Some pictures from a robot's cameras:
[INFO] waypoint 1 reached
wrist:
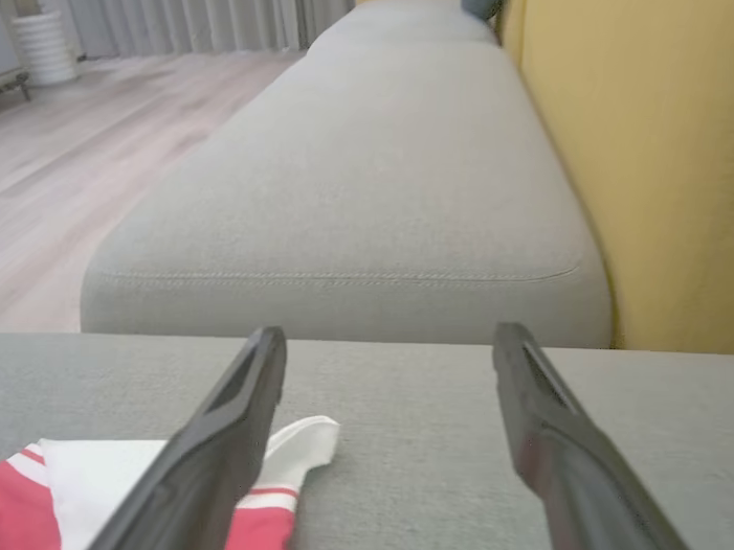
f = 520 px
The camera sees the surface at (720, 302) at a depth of 0.395 m.
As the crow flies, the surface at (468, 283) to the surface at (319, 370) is 0.198 m.
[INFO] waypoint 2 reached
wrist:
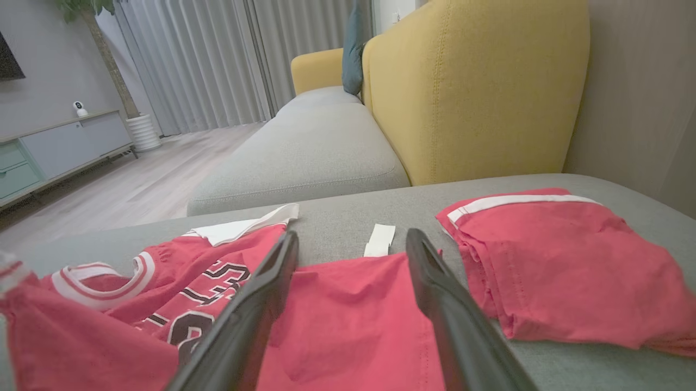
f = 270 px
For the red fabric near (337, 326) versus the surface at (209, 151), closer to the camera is the red fabric near (337, 326).
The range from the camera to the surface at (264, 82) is 3.373 m.
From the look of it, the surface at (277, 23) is 3.104 m from the camera.
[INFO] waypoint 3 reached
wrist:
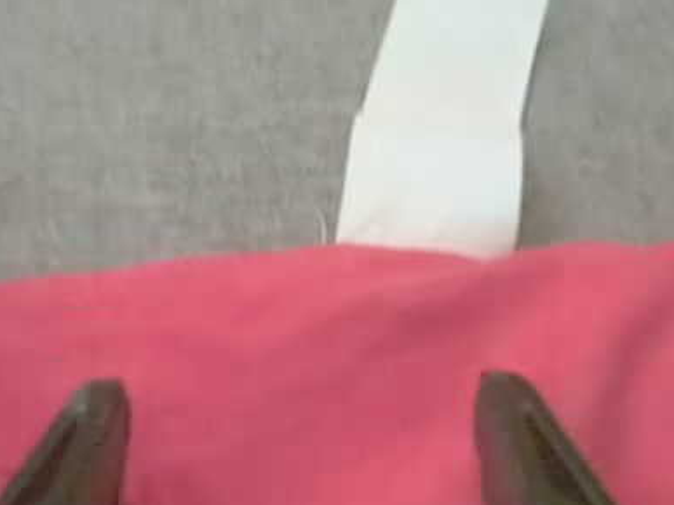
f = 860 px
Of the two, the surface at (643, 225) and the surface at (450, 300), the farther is the surface at (643, 225).
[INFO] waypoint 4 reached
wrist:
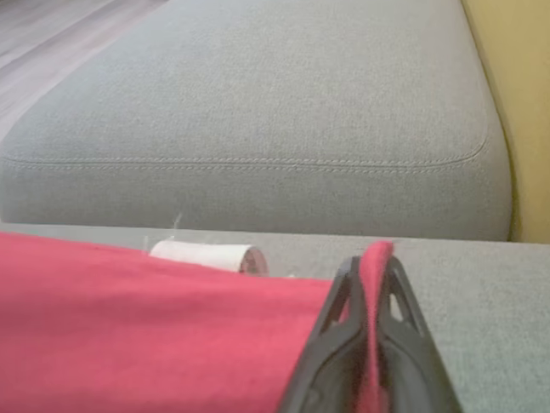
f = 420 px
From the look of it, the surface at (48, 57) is 1.799 m from the camera.
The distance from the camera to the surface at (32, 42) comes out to 1.976 m.
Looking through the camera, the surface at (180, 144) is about 0.434 m away.
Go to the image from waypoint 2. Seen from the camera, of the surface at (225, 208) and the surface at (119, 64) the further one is the surface at (119, 64).
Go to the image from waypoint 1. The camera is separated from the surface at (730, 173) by 0.353 m.
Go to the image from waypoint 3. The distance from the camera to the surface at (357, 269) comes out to 0.120 m.
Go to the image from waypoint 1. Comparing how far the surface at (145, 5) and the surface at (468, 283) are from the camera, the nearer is the surface at (468, 283).
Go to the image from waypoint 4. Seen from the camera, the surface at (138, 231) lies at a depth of 0.342 m.
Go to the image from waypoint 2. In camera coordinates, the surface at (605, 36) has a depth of 0.435 m.
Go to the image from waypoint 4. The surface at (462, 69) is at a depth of 0.475 m.
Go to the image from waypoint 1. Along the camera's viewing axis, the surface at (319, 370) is 0.332 m out.
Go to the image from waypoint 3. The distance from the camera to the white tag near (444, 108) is 0.146 m.
